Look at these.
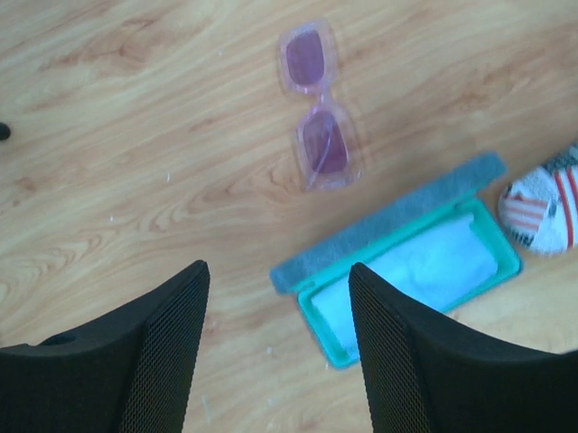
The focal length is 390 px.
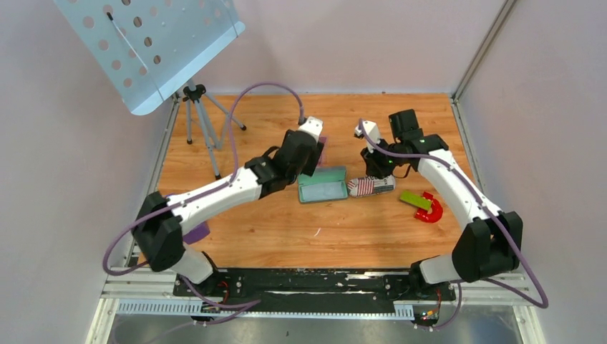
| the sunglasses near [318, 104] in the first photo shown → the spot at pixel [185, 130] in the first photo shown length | 12.5 cm |
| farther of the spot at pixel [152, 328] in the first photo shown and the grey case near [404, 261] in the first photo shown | the grey case near [404, 261] in the first photo shown |
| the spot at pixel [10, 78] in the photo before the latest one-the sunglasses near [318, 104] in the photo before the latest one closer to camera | the sunglasses near [318, 104] in the photo before the latest one |
